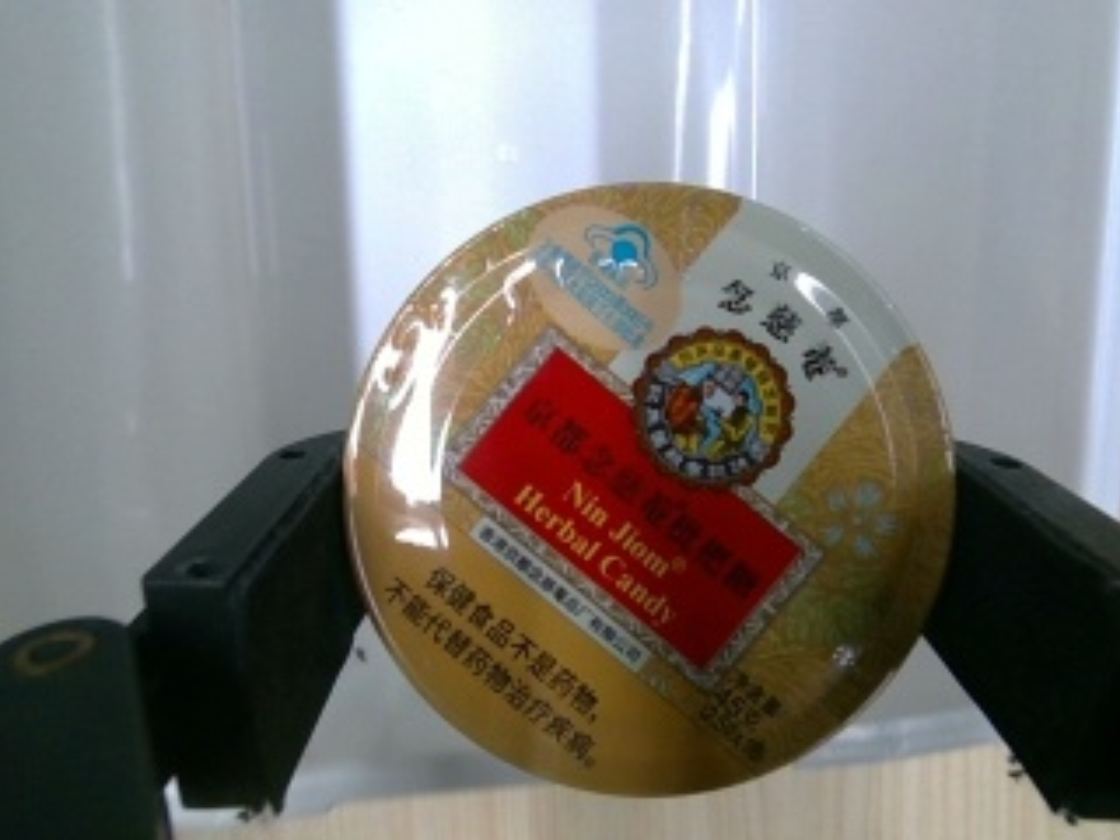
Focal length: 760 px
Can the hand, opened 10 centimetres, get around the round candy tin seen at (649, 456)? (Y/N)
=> Y
